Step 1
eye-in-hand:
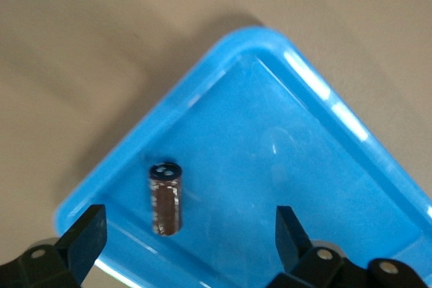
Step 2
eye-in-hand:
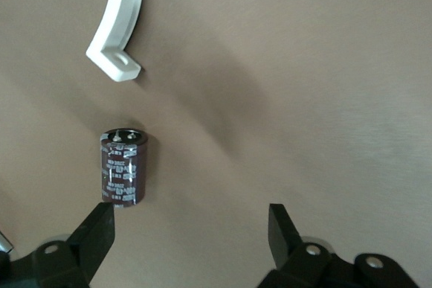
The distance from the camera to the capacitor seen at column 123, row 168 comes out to 186 mm.
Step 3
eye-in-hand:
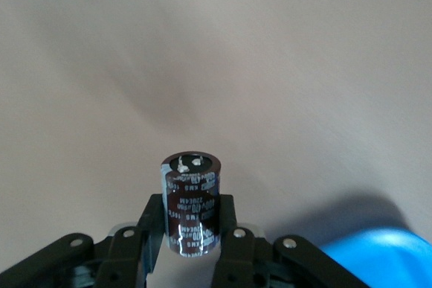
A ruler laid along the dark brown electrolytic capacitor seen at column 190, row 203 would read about 52 mm.
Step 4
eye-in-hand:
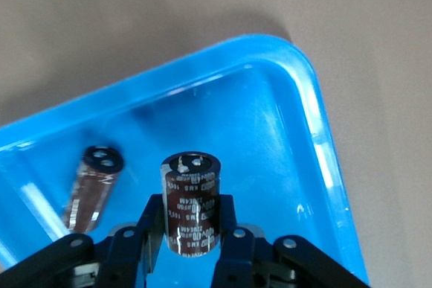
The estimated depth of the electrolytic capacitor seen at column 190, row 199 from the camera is 137 mm.
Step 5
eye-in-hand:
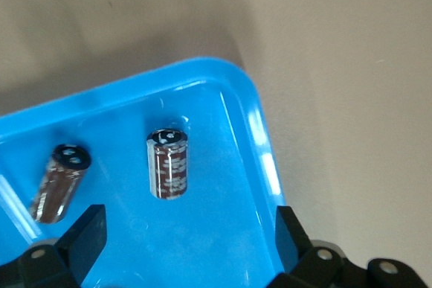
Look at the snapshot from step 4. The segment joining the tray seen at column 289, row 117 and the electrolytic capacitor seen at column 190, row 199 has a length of 85 mm.
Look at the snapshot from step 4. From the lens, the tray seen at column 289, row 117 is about 184 mm away.
